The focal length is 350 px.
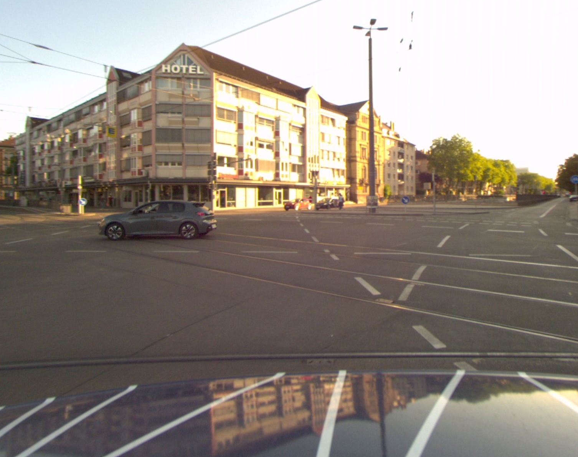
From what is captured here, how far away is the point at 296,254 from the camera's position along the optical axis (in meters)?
10.1

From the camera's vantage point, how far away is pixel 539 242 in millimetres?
11031

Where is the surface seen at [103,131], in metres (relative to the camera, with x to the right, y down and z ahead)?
(-26.72, -14.45, 55.22)

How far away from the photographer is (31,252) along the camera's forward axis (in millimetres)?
11959

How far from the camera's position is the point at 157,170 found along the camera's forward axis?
48.8 m

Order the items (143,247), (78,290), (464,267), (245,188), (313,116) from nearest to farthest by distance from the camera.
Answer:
(78,290), (464,267), (143,247), (245,188), (313,116)

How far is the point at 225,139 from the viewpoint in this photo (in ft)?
144

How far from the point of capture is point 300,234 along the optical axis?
1472cm

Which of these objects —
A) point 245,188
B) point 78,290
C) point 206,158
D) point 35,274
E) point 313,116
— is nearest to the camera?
point 78,290

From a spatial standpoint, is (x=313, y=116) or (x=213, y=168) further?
(x=313, y=116)

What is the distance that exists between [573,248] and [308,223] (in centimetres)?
1265

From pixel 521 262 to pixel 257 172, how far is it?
134 feet

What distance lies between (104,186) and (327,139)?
3489cm

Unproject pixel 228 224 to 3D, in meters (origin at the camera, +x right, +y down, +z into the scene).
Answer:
(-3.18, -0.27, 20.23)

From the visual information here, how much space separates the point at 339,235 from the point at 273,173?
37.5 m

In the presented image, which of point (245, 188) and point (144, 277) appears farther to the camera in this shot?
point (245, 188)

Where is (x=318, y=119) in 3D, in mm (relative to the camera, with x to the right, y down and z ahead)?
(5158, -18246, 56880)

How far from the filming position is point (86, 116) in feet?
195

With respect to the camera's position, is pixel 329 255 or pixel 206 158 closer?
pixel 329 255

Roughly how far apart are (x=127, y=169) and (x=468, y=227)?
4586 cm

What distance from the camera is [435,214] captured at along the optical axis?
24.9 meters

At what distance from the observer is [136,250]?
39.0 feet

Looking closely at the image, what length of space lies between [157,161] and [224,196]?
13.3 metres
